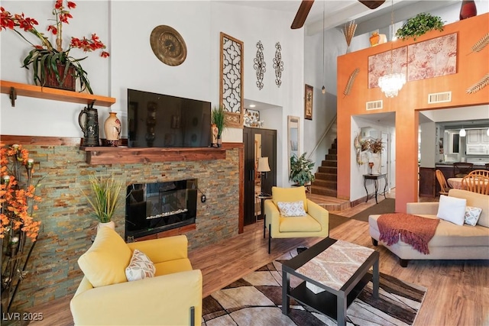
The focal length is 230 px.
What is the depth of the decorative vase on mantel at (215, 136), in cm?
343.9
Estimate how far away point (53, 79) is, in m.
2.143
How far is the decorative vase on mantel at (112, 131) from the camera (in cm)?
244.1
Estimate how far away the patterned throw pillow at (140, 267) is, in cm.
169.7
